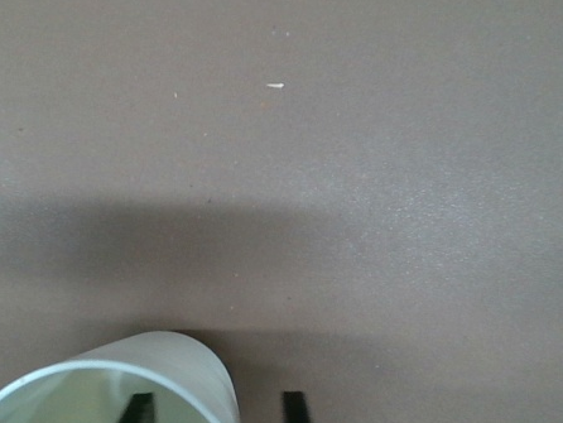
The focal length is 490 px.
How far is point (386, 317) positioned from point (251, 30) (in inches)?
4.86

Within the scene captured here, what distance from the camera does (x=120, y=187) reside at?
0.628 ft

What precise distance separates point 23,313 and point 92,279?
3.3cm

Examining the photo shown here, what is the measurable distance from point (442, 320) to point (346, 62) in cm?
10.6

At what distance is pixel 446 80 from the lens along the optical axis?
0.195 m

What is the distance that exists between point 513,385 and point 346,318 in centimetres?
6.9

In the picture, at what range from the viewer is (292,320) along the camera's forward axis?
191 millimetres

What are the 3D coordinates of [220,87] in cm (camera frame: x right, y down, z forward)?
(-2.4, -4.8, 19.4)

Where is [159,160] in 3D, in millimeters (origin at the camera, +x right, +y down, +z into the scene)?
(-48, -20, 192)

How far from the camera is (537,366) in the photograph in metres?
0.191

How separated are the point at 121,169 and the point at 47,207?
0.113 feet

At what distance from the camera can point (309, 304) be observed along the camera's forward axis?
191 millimetres

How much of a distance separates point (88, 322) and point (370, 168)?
0.127 metres

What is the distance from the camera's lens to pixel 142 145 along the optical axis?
0.192 meters

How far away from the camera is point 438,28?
195mm

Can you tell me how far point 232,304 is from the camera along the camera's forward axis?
19.0 centimetres

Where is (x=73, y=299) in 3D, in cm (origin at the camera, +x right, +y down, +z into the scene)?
(-8.4, 3.6, 19.0)

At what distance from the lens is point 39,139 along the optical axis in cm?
19.2
